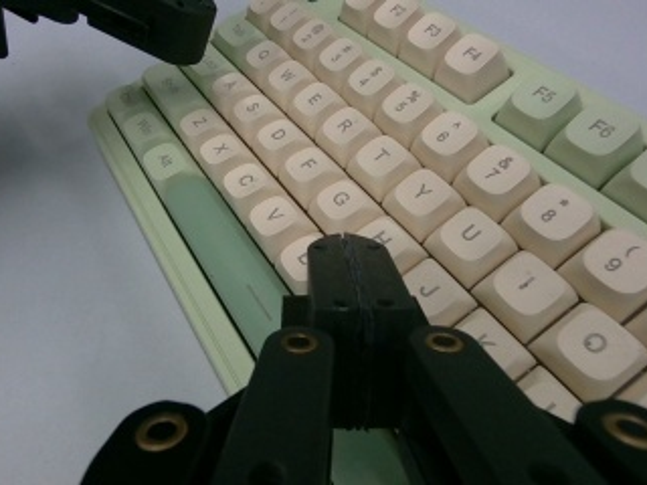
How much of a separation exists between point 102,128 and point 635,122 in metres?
0.191

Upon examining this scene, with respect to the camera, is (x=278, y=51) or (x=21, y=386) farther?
(x=278, y=51)

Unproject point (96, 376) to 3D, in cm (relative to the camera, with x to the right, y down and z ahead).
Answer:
(-7.9, 4.7, 14.9)

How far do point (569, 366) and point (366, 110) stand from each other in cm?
9.9

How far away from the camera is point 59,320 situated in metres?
0.163

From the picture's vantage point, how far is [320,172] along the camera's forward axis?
14.0 centimetres

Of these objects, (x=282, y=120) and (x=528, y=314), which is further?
(x=282, y=120)

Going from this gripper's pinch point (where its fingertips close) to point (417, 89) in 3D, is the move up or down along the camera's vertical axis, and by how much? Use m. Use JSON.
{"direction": "up", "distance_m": 0.057}

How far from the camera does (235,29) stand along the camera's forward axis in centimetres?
19.1

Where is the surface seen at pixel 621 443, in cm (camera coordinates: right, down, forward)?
(3.4, 2.3, 5.1)

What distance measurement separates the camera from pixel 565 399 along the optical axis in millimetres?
96

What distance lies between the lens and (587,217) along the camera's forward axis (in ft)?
0.365

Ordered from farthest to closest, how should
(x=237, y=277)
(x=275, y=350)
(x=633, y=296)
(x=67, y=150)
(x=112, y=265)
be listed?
(x=67, y=150) > (x=112, y=265) > (x=237, y=277) > (x=633, y=296) > (x=275, y=350)

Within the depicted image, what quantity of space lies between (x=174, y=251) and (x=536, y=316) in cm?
10.7

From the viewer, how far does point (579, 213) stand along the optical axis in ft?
0.369

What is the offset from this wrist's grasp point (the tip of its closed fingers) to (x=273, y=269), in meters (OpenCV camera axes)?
(-0.019, 0.002, 0.019)

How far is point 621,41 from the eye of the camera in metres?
0.191

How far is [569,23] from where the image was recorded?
0.664ft

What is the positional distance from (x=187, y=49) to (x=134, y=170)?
0.050m

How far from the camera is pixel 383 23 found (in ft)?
0.544

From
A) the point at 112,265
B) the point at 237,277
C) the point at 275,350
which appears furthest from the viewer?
the point at 112,265

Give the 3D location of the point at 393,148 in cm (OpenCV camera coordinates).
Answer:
(2.2, -3.0, 13.9)

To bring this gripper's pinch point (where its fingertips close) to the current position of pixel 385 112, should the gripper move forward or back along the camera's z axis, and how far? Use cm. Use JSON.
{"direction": "forward", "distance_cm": 3.3}

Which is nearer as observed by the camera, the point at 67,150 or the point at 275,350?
the point at 275,350

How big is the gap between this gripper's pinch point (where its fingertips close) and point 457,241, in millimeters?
33

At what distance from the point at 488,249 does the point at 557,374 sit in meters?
0.033

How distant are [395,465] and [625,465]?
0.153 ft
